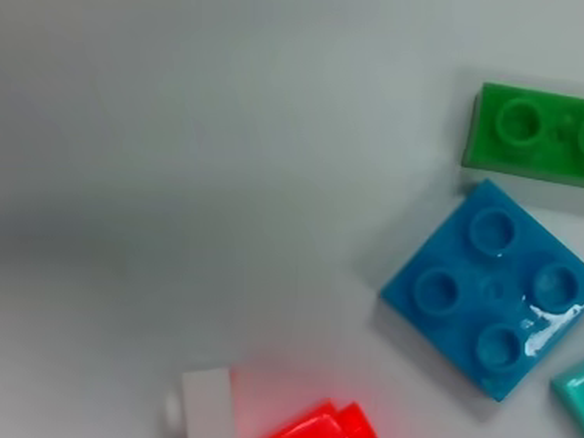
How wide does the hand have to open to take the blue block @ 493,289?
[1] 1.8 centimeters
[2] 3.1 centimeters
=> [2]
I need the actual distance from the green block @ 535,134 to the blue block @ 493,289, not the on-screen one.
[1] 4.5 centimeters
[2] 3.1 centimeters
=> [2]
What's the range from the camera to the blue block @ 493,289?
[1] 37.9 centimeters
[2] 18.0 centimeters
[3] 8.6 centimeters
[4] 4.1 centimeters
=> [2]
